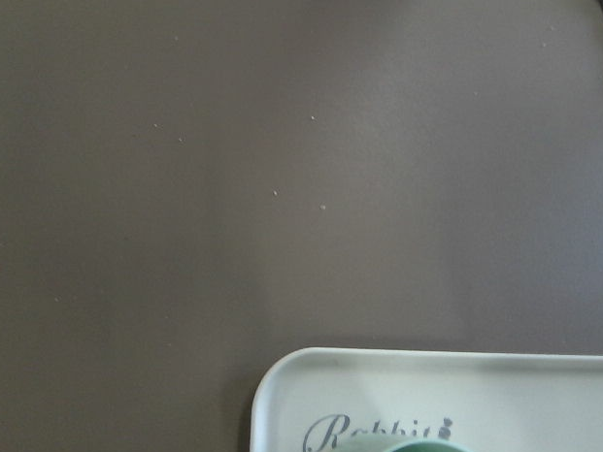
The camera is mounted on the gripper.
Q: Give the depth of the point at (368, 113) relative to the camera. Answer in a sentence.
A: Looking through the camera, the point at (368, 113) is about 12.2 inches away.
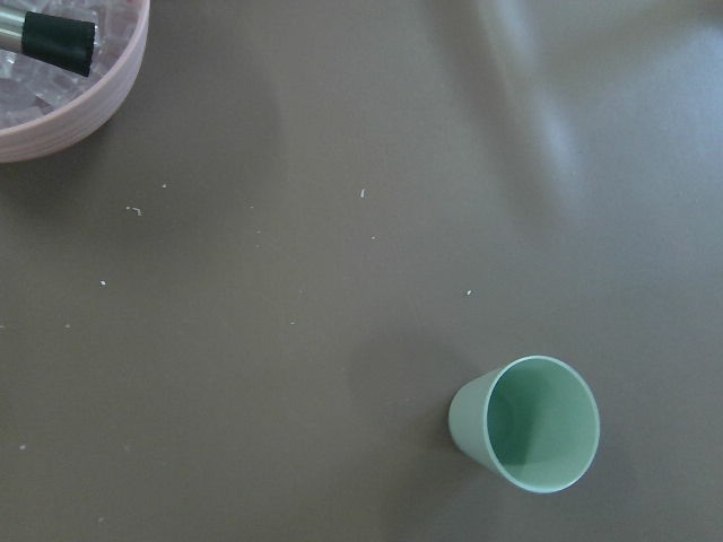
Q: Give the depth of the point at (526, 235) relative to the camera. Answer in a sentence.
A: Looking through the camera, the point at (526, 235) is about 17.1 inches away.
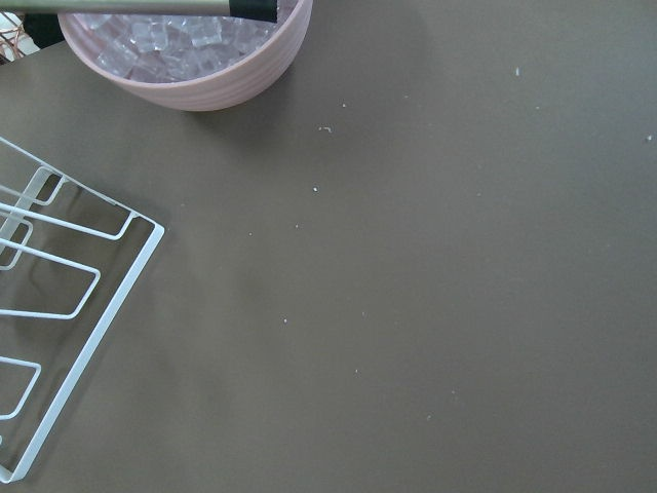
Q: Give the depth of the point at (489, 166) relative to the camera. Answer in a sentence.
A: Looking through the camera, the point at (489, 166) is about 14.9 inches away.
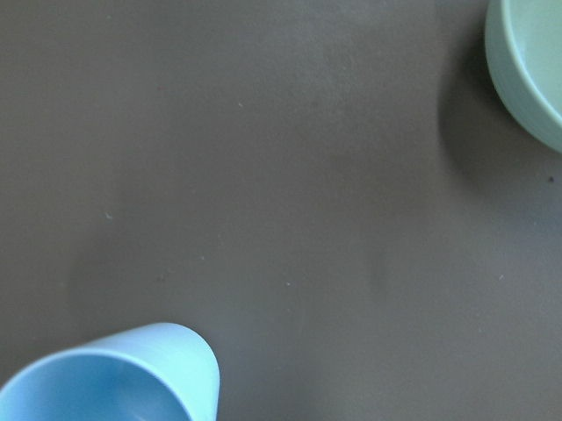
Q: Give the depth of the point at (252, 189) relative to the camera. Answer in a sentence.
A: Looking through the camera, the point at (252, 189) is about 8.4 inches away.
